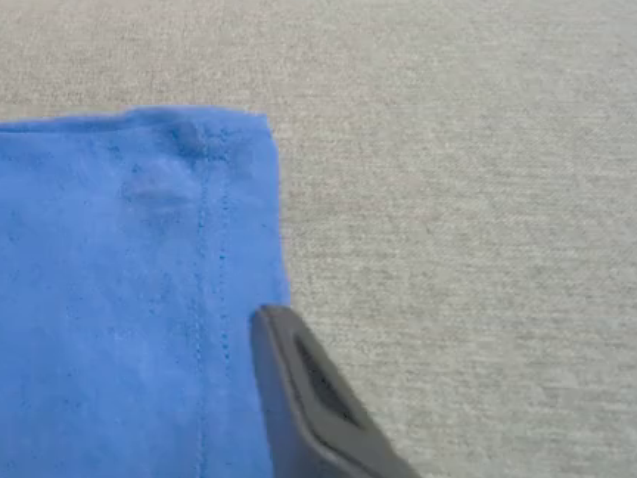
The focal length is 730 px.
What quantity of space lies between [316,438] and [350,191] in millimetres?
113

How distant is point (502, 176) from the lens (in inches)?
8.08

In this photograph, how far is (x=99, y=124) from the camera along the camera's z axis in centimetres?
19.0

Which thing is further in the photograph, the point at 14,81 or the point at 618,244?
the point at 14,81

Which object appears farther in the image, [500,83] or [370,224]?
[500,83]

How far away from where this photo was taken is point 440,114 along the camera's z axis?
0.227m

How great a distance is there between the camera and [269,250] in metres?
0.166

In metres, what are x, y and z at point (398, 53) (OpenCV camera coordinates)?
(0.025, -0.060, 0.258)

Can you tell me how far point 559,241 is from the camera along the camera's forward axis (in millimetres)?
187

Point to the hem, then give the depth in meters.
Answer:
[213,317], 0.148 meters

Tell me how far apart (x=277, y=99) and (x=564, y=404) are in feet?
0.383

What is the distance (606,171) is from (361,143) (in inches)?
2.30

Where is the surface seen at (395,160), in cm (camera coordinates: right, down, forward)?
(1.9, -2.0, 20.5)

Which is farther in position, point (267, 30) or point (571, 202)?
point (267, 30)

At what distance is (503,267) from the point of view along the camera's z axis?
0.177 metres

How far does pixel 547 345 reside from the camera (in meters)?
0.160

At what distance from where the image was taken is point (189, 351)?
0.464 feet
